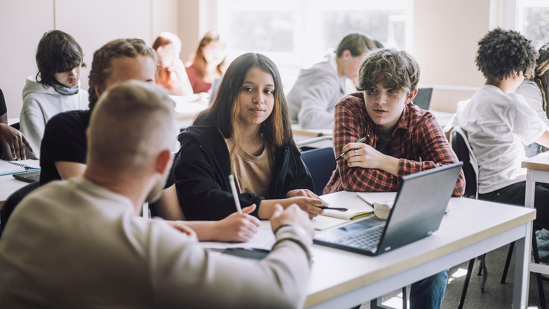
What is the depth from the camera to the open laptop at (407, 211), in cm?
130.4
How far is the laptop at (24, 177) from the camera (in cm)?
215.4
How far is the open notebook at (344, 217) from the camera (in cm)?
156.7
